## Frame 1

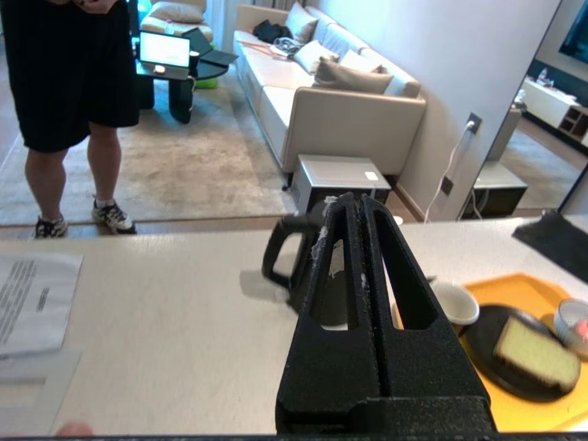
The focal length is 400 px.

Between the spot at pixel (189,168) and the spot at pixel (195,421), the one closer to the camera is the spot at pixel (195,421).
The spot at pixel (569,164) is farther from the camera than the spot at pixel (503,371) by 9.8 feet.
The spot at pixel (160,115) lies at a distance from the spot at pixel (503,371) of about 10.3 feet.
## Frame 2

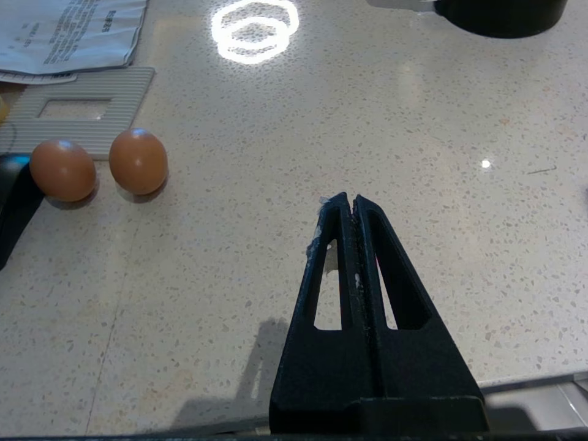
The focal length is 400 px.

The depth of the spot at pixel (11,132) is 1.3 feet.
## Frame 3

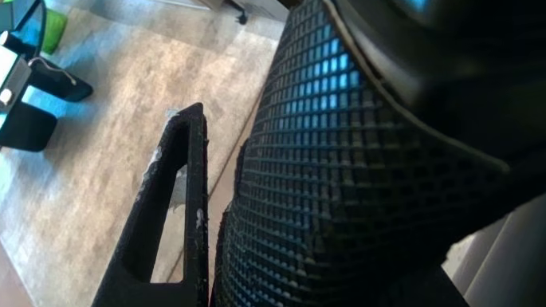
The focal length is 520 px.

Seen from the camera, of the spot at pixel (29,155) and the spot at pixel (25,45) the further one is the spot at pixel (29,155).
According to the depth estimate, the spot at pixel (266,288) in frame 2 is 0.9 feet from the camera.
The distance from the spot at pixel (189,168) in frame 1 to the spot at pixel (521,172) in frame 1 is 9.0 feet.
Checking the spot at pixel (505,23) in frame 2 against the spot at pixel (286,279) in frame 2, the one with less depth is the spot at pixel (286,279) in frame 2.
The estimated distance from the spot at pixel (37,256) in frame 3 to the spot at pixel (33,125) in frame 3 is 2.4 feet.
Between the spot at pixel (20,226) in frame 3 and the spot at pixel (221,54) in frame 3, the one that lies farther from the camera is the spot at pixel (20,226) in frame 3.
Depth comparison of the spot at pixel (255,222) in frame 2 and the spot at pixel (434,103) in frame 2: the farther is the spot at pixel (434,103) in frame 2.
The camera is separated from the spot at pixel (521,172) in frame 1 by 10.8 feet.
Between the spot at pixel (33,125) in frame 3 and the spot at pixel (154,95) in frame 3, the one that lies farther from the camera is the spot at pixel (33,125) in frame 3.
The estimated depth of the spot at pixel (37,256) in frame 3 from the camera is 8.4 feet.
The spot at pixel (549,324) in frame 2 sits 0.8 feet from the camera.
